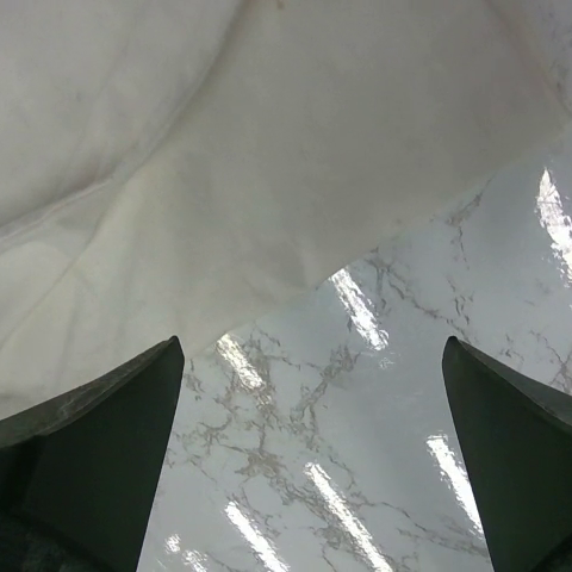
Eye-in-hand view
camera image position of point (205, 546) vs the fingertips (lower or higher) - lower
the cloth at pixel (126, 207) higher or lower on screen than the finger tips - higher
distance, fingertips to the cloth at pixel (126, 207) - 13 cm
